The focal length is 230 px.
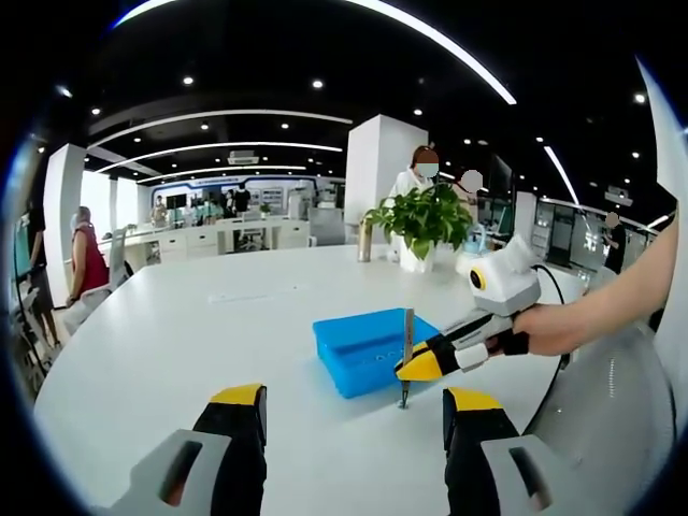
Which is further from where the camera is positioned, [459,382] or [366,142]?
[366,142]

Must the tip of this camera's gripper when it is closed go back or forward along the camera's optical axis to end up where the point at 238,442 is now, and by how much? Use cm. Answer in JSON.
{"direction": "back", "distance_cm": 6.0}

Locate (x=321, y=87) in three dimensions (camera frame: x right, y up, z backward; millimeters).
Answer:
(-478, 2478, -2156)

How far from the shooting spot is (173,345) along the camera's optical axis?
11.80 inches

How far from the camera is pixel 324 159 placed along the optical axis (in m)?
4.60

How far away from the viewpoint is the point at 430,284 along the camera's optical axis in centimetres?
71.4

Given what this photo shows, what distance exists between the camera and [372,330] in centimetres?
35.2

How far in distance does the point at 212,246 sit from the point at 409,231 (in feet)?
7.65

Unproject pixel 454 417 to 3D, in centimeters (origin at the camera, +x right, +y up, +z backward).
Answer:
(3.9, -5.8, -7.5)

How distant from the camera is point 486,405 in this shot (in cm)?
7.7

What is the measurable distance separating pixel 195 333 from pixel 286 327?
0.19m

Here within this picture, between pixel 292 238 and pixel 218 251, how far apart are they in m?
0.96

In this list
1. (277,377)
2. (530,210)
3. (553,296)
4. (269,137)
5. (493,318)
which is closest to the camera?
(493,318)

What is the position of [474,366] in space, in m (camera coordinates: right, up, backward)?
(0.119, -0.091, -0.200)

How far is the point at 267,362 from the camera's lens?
12.30 inches

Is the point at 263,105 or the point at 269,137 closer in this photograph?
the point at 263,105

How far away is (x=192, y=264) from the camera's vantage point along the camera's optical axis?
0.78m

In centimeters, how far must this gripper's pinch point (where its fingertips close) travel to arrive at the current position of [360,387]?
16.2

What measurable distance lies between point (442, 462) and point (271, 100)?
374.4cm

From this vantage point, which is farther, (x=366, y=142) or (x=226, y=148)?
(x=226, y=148)

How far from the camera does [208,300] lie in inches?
19.45

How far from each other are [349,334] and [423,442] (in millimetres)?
187

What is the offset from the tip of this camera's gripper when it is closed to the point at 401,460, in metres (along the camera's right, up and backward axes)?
(0.040, -0.127, -0.057)

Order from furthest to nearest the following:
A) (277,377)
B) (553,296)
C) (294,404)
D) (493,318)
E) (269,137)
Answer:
(269,137) → (553,296) → (277,377) → (294,404) → (493,318)

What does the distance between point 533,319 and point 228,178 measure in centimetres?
582.4

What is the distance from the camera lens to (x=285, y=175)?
4.58m

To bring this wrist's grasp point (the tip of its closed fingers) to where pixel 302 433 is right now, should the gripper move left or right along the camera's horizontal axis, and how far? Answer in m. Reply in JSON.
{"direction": "left", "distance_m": 0.065}
